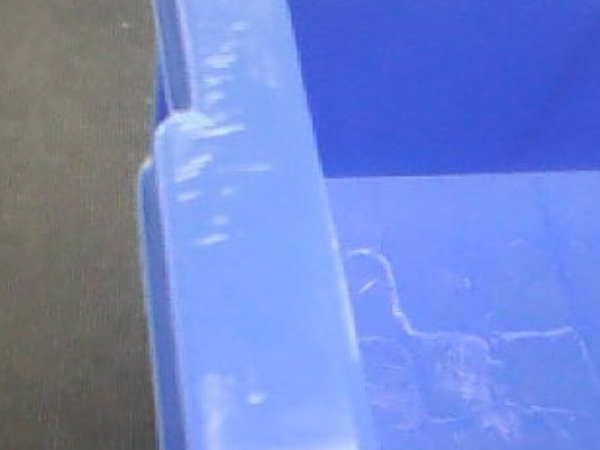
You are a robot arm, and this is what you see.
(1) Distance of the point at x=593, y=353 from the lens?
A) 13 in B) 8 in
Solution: A) 13 in
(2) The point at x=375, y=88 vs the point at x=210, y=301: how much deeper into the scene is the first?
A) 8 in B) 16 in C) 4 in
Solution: A) 8 in
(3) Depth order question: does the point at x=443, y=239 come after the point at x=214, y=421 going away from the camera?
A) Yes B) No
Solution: A) Yes
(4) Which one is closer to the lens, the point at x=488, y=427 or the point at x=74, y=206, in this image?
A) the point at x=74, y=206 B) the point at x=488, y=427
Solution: B) the point at x=488, y=427
